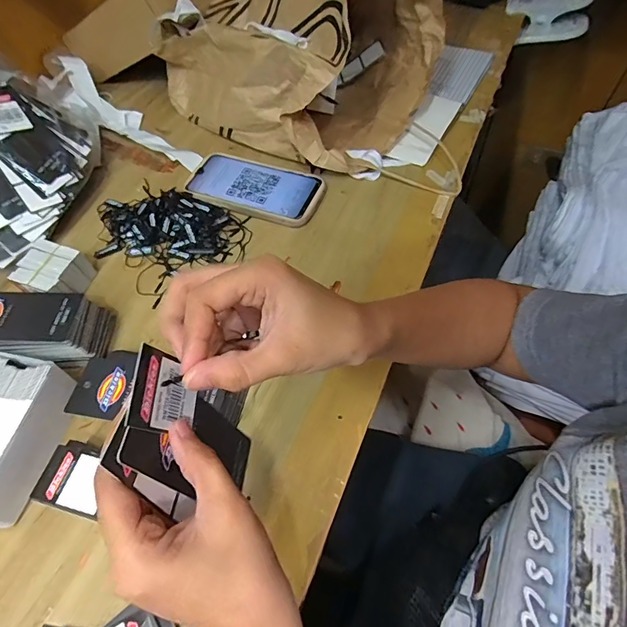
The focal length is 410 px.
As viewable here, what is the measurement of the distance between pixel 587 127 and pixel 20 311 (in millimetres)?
905

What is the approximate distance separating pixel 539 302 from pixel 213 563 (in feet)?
0.940

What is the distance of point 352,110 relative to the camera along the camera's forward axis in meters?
0.553

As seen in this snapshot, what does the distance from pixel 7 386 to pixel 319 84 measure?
38.0cm

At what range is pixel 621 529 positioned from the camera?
21.2cm

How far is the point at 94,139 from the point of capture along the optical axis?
0.498m

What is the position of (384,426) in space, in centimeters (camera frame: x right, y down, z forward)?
(10.0, 16.0, 59.1)

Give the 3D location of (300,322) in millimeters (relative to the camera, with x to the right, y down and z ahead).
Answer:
(-7, 4, 205)

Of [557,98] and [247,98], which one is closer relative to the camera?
[247,98]

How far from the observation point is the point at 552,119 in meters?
0.986

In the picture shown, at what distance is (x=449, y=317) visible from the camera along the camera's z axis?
0.970ft

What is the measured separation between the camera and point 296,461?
326 mm

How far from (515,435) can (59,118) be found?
2.346 feet

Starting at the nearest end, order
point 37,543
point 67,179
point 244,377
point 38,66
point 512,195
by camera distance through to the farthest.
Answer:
point 244,377 < point 37,543 < point 67,179 < point 38,66 < point 512,195

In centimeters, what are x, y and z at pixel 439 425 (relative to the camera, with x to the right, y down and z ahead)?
(17.7, 15.6, 58.7)

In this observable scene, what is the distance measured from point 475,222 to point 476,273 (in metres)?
0.140

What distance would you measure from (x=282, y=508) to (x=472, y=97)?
0.563 m

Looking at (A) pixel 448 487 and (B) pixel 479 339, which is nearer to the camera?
(B) pixel 479 339

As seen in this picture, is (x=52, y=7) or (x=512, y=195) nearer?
(x=52, y=7)

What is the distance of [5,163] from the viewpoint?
419 millimetres

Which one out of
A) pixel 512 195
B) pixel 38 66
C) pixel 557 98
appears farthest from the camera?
pixel 512 195

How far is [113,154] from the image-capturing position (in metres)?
0.544

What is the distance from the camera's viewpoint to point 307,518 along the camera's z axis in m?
0.304
